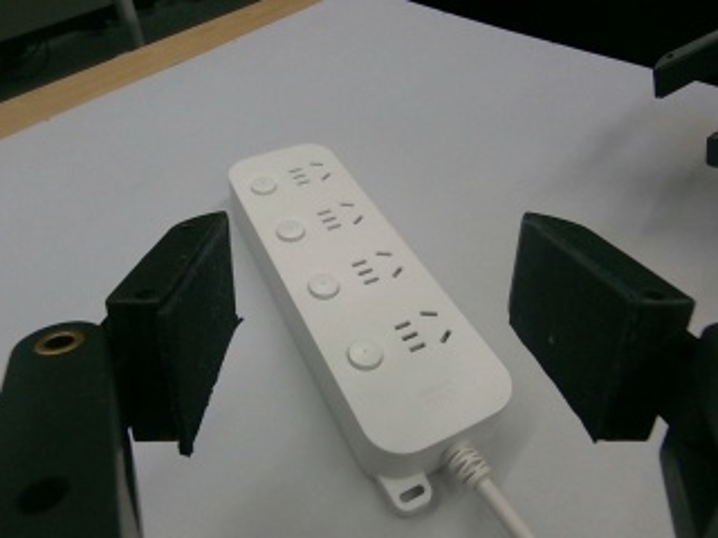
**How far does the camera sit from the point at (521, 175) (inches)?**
Approximately 13.7 in.

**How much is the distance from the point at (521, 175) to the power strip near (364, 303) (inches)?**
Approximately 7.2 in.

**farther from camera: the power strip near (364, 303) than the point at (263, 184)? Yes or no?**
No.

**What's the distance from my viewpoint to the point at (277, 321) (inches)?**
Approximately 10.1 in.

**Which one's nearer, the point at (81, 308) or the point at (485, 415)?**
The point at (485, 415).

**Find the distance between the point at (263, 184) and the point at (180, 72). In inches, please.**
Approximately 9.0 in.

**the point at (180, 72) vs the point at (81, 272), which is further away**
The point at (180, 72).

